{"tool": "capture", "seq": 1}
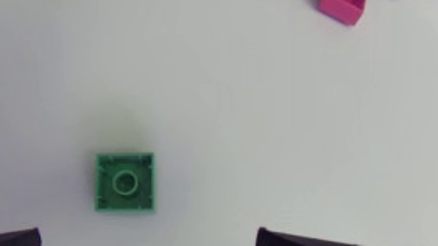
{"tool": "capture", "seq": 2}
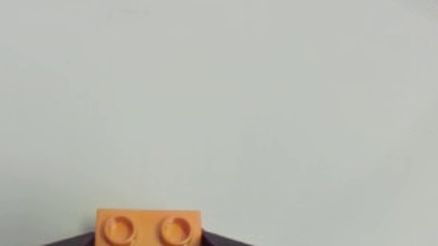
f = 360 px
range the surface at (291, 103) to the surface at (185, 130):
5.2 cm
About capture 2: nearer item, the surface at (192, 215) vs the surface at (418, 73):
The surface at (192, 215)
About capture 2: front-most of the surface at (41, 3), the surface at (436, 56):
The surface at (41, 3)
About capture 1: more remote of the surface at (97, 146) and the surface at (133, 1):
The surface at (133, 1)
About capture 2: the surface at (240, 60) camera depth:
17.1 cm
